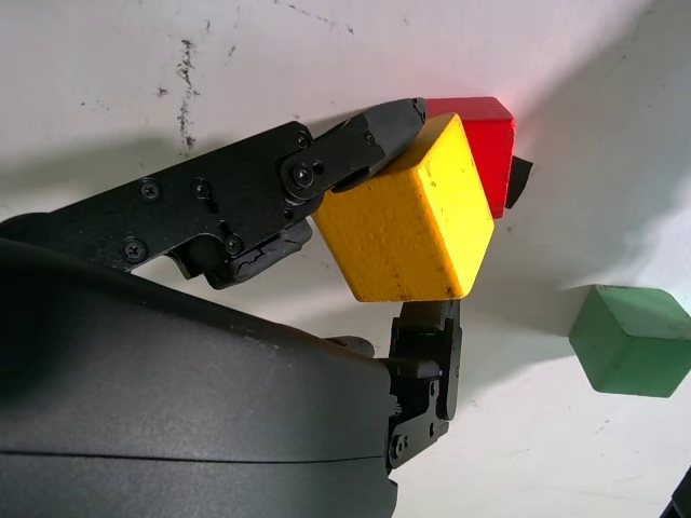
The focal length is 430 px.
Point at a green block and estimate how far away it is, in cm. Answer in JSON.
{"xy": [632, 339], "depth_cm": 23.3}
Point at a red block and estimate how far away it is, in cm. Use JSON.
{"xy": [488, 138], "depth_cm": 18.3}
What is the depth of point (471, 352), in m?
0.305
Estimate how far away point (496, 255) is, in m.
0.265
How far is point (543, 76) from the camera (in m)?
0.210
